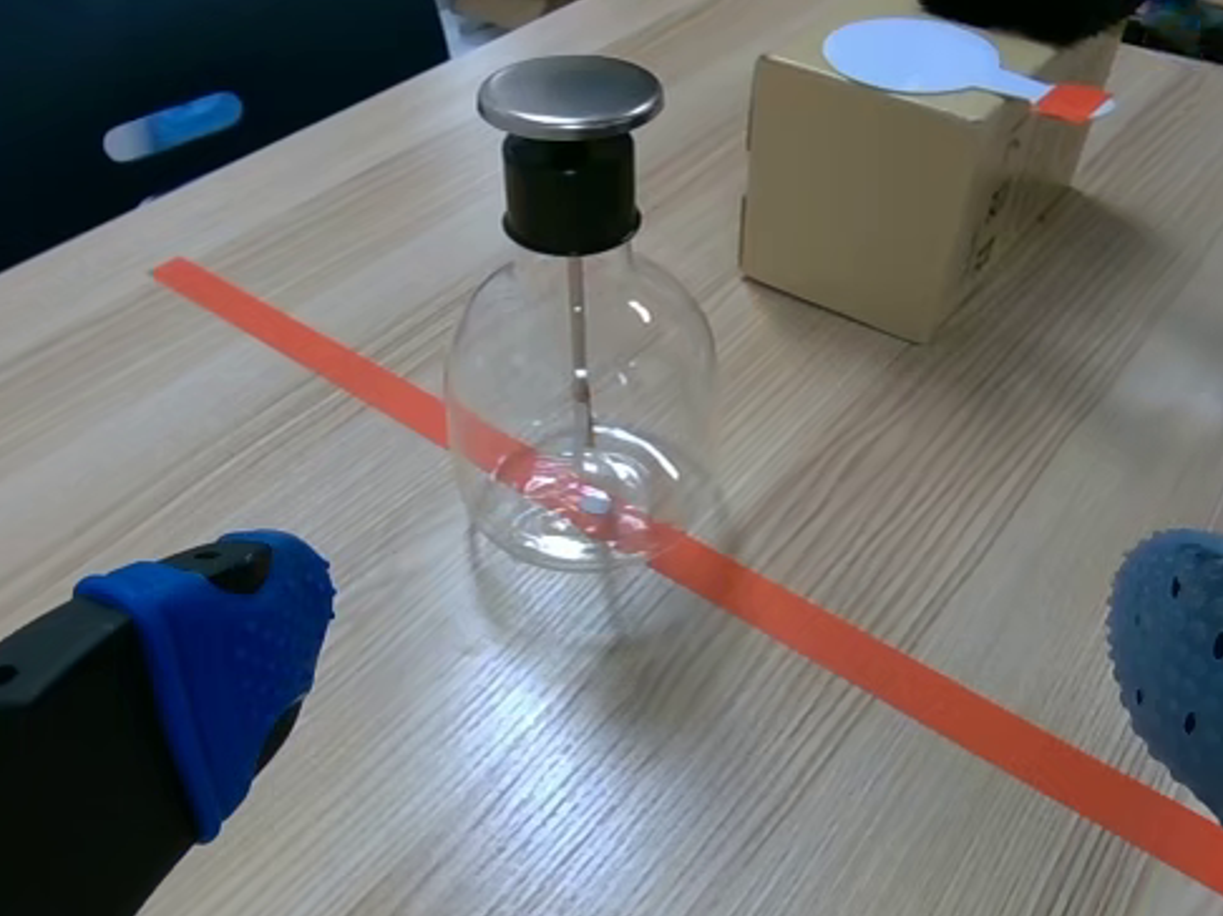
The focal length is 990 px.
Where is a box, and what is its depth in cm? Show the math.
Pixel: (884, 205)
Edge pixels: (799, 34), (989, 272)
Span in the image = √((989 - 799)² + (272 - 34)²) = 305 px
Actual span ≈ 13.3 cm
Depth = focal length × actual span / span in the image = 990 × 13.3 / 305 = 43.2 cm
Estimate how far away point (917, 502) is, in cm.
36.7
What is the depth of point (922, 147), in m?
0.38
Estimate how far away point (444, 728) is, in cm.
30.6
